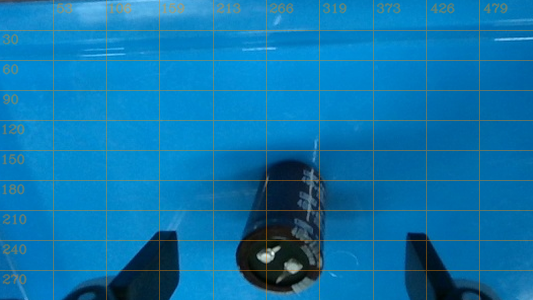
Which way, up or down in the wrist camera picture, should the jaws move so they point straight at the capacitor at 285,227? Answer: up
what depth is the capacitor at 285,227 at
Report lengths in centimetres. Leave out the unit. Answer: 12.4
